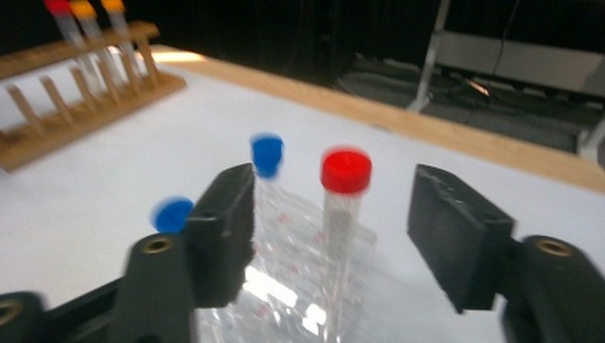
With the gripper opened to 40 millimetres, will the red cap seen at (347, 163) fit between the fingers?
yes
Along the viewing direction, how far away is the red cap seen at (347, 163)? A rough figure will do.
125 millimetres
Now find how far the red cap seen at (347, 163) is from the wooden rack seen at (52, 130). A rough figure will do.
383 millimetres
